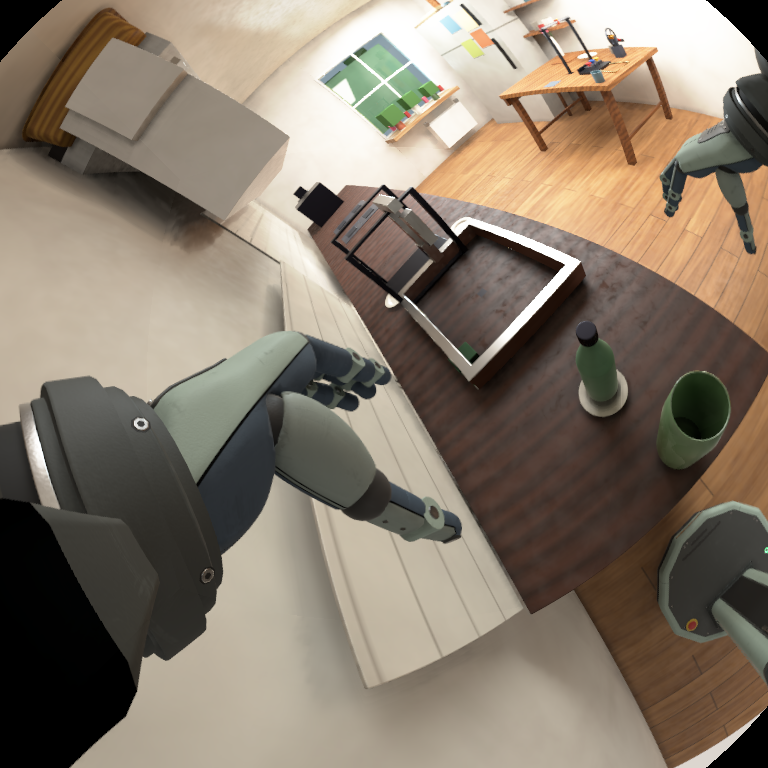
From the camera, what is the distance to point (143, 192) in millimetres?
839

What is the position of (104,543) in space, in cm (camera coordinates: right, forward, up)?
(-2.3, 1.5, -1.3)

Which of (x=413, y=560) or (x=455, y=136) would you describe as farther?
(x=455, y=136)

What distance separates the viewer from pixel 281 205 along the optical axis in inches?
133.23

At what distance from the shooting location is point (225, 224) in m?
1.31

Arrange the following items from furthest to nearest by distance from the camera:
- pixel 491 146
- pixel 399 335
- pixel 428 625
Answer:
1. pixel 491 146
2. pixel 399 335
3. pixel 428 625

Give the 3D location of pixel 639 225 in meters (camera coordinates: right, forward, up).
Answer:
(1.672, 1.277, 1.037)

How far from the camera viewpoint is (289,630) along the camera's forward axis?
0.26m

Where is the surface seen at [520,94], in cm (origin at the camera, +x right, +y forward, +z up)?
(118.3, 155.8, 251.0)

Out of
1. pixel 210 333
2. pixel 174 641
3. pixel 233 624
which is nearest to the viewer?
pixel 174 641

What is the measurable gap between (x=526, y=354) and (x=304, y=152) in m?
4.00

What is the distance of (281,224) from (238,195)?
7.908 ft

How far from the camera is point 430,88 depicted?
257.9 centimetres

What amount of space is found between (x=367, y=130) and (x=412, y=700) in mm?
4750

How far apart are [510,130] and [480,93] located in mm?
726

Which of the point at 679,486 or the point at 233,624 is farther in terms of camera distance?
the point at 679,486

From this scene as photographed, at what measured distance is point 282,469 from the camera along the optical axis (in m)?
0.08

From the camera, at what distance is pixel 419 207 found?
1.39m

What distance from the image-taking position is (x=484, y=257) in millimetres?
907

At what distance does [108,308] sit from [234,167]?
2.064 feet

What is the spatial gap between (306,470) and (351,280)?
159.7cm

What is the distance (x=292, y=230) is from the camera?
3026mm

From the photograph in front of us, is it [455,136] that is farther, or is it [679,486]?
[455,136]
